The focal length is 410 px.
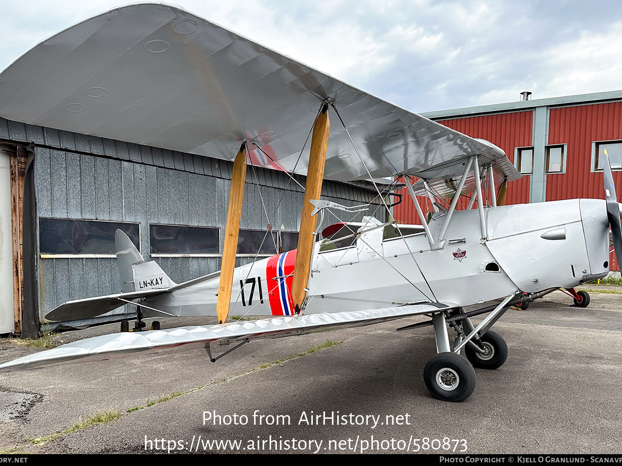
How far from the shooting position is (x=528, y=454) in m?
2.80

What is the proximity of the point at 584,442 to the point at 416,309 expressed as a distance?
158cm

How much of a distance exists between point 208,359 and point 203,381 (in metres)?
1.04

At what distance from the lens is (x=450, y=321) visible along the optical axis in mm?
4489

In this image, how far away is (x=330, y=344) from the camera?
6.49m

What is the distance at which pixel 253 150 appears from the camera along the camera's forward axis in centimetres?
484

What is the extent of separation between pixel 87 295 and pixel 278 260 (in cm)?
464

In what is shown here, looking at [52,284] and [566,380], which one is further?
[52,284]

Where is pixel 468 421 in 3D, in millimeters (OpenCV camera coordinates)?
(1306, 1569, 3396)

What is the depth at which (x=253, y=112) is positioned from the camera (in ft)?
12.3

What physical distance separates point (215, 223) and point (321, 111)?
7.33 meters

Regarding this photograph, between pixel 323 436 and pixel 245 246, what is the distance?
27.7 feet

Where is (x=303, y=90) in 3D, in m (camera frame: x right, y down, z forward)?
(-0.06, -1.20, 3.41)

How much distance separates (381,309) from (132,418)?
97.9 inches

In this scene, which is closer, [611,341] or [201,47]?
[201,47]

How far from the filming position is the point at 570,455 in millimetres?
2771

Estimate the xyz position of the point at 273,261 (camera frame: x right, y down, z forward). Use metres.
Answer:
(-0.52, 0.39, 5.54)

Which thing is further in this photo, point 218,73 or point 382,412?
point 382,412

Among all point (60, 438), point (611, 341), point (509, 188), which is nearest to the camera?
point (60, 438)

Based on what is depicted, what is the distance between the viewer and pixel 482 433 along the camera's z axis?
3.14 metres

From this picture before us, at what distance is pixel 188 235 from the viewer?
9.78 meters

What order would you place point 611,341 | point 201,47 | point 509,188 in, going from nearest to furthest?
point 201,47 < point 611,341 < point 509,188

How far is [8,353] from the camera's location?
19.5ft
